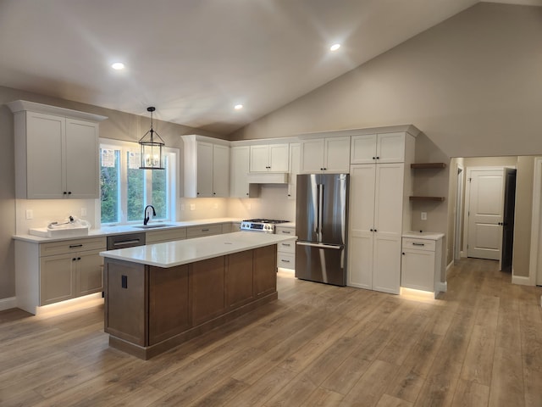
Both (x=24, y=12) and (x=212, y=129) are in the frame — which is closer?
(x=24, y=12)

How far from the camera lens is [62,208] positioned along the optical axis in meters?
4.59

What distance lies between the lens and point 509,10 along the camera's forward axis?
473cm

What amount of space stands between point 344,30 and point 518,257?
14.8 feet

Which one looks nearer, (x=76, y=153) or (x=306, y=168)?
(x=76, y=153)

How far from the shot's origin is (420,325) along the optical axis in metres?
3.91

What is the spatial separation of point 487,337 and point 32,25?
208 inches

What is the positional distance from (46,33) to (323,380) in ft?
12.9

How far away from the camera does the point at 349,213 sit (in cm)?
534

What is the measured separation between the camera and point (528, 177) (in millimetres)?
5664

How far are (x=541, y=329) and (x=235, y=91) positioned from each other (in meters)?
4.97

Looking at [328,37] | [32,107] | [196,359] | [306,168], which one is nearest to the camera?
[196,359]

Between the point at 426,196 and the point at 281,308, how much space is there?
2.79 metres

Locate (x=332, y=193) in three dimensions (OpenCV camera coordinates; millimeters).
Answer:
(932, -148, 5387)

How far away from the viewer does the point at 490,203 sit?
7.59m

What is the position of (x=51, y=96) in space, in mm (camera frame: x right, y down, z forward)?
(-2742, -1337, 4430)

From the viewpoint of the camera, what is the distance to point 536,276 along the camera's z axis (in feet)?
18.4

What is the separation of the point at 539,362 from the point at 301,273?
10.6ft

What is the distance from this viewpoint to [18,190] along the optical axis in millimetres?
4117

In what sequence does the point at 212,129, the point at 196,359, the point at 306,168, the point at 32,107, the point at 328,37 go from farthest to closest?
the point at 212,129
the point at 306,168
the point at 328,37
the point at 32,107
the point at 196,359

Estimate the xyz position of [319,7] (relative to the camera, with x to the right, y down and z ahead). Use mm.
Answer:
(553, -2226, 4031)

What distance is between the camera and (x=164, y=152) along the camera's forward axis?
19.9 ft
